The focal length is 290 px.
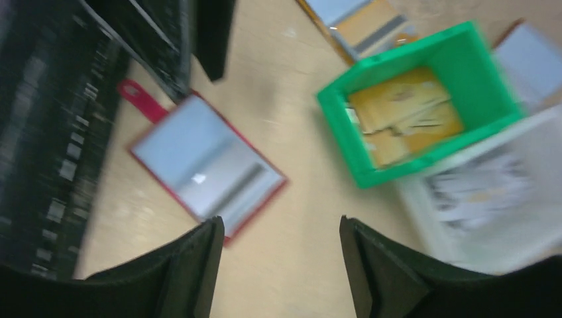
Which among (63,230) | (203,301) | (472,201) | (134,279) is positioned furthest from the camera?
(472,201)

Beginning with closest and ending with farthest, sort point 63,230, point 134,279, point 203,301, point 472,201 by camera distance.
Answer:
point 134,279 < point 203,301 < point 63,230 < point 472,201

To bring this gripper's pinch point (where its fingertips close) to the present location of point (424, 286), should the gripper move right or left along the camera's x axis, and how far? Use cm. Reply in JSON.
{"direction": "right", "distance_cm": 3.2}

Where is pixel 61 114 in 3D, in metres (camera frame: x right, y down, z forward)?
(-0.254, -0.055, 0.322)

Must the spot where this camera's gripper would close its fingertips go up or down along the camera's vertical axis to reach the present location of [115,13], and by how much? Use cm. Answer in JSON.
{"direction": "up", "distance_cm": 11.4}

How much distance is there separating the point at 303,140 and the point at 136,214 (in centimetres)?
20.7

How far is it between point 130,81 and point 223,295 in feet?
0.882

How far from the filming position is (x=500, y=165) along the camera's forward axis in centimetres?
35.0

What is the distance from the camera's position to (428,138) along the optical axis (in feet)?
1.160

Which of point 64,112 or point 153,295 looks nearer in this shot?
point 153,295

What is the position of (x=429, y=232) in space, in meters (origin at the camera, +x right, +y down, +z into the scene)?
(0.157, 0.076, 0.312)

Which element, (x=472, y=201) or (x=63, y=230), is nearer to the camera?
(x=63, y=230)

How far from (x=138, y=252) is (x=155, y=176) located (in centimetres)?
8.4

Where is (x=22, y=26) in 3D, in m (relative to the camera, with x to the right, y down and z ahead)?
(-0.304, -0.158, 0.328)

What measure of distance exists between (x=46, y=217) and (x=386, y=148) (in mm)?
386

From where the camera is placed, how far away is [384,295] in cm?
8.8

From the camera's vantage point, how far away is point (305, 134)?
1.149ft

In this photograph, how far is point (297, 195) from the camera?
0.338 meters

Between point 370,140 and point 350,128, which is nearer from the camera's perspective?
point 350,128

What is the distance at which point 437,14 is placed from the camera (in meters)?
0.396

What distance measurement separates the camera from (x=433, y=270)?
74 millimetres

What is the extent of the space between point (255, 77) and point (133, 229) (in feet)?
0.736

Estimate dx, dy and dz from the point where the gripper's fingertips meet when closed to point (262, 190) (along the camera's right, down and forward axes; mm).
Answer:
(-25, 4, 172)

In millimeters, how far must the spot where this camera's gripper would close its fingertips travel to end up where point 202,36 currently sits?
184

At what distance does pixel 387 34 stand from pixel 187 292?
377 millimetres

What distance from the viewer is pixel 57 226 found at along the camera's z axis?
1.000 ft

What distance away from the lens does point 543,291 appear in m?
0.038
